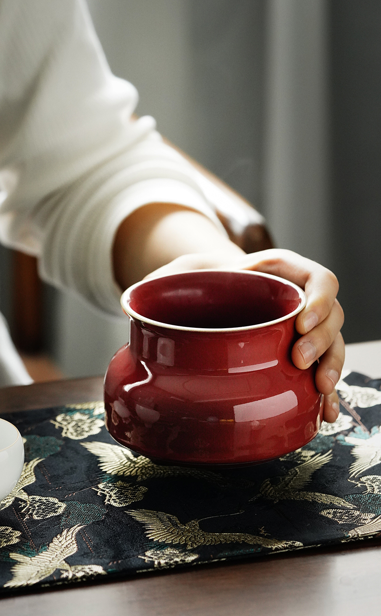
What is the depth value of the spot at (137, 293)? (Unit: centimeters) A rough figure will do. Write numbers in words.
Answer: fifty-eight centimetres
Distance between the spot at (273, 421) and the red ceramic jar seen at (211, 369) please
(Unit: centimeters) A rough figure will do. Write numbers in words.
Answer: four centimetres
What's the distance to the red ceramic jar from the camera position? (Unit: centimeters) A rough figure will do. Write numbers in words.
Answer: fifty-three centimetres
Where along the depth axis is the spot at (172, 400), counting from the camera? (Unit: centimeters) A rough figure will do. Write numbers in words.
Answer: fifty-two centimetres
